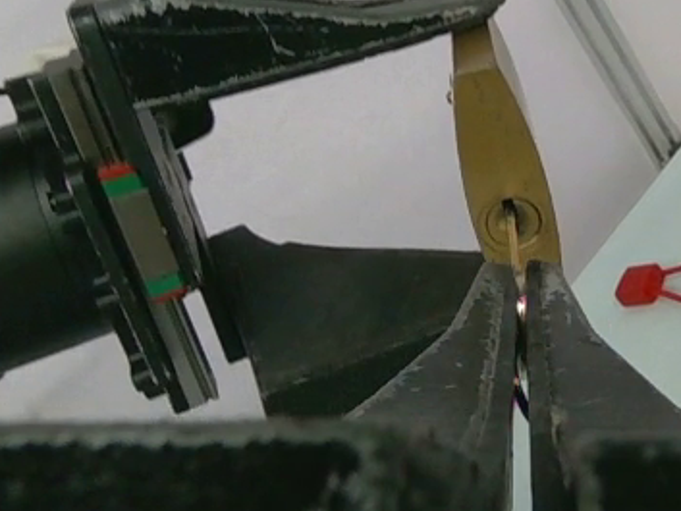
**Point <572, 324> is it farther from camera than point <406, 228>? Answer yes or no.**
No

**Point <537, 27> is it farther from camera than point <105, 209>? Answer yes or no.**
Yes

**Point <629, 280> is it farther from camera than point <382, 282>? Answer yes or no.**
Yes

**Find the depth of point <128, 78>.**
168 mm

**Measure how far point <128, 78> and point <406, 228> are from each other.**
590 mm

